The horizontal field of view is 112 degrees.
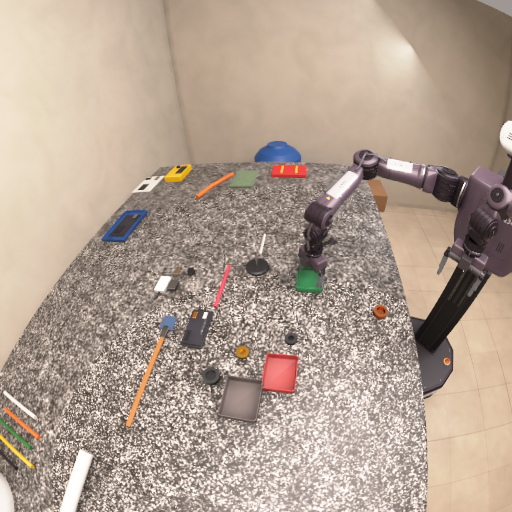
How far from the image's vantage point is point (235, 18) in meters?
1.749

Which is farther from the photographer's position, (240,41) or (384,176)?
(240,41)

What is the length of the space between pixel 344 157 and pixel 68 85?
2.572 meters

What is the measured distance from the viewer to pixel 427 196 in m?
2.631

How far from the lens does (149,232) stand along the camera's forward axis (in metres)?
1.381

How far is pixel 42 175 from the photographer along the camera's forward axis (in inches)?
41.24

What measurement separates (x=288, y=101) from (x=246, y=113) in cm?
45.2

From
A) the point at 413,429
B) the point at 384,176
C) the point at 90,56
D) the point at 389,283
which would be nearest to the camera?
the point at 413,429

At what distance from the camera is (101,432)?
601 millimetres

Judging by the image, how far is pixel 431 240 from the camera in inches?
91.15

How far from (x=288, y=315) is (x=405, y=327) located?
0.435m

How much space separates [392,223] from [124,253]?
2556mm

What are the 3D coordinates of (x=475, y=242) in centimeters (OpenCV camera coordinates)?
(56.1, -3.5, 50.6)

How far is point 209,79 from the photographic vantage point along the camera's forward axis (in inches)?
87.53

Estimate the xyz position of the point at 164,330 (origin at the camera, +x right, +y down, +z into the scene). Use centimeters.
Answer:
(-33.2, 27.0, 88.7)

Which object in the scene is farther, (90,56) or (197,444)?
(90,56)

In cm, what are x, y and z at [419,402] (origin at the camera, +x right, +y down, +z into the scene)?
(50.0, 44.8, 60.7)

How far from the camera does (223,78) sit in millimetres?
2203

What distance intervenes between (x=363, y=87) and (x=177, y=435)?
2862 millimetres

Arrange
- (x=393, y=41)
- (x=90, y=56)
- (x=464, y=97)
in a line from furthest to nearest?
(x=464, y=97) > (x=393, y=41) > (x=90, y=56)

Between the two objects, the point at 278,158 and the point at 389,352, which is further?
the point at 278,158

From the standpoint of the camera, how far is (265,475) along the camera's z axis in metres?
0.521

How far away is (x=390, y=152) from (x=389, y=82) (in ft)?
2.509
